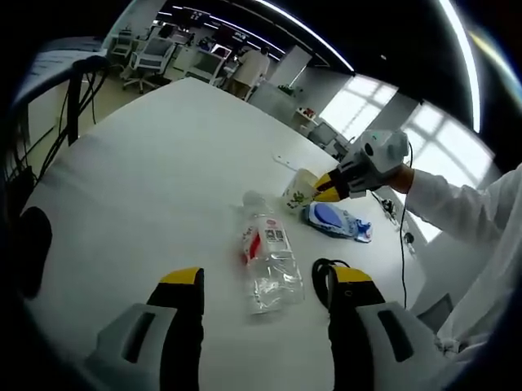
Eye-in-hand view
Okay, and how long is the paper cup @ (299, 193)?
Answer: close to 98 millimeters
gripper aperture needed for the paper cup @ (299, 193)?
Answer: About 53 millimeters across.
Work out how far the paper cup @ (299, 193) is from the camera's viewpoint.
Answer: Somewhere near 328 millimeters.
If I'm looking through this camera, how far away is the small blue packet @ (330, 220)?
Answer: Estimated at 426 millimeters.
